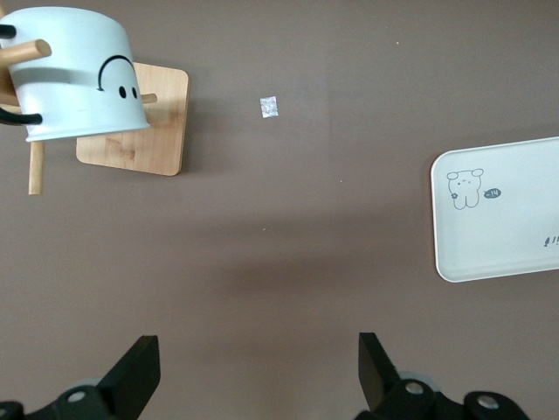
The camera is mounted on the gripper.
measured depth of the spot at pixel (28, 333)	58.2 cm
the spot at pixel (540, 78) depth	51.9 cm
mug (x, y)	(79, 73)
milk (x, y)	not visible
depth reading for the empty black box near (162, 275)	can't see any empty black box
